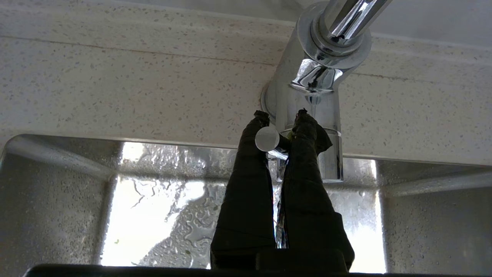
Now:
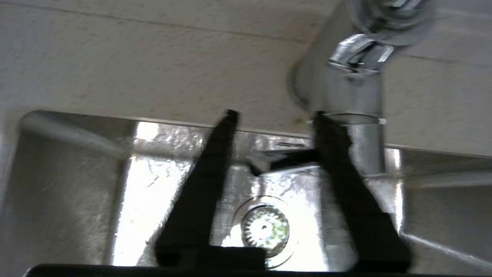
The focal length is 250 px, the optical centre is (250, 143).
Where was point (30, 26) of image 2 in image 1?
[18, 56]
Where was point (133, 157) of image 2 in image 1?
[119, 177]
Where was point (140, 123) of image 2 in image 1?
[125, 143]
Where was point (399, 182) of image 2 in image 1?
[377, 192]
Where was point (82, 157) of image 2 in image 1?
[67, 179]
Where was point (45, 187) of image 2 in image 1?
[28, 210]
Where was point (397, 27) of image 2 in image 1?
[339, 53]
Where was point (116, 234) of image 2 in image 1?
[101, 256]
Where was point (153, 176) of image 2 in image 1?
[139, 195]
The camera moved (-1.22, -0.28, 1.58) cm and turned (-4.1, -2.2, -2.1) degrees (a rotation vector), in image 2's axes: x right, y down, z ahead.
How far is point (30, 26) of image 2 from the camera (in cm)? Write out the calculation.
Match in image 1: (18, 56)
Lens distortion: too large to triangulate
Estimated depth: about 20.8 cm
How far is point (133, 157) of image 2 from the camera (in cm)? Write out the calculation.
Match in image 1: (119, 177)
Lens distortion: small
With the camera's turn undone = (119, 177) rotated by (4.1, 2.2, 2.1) degrees = (131, 154)
Shift in y = 154 - 157 = -3 px, too small to triangulate
Estimated depth: about 39.4 cm
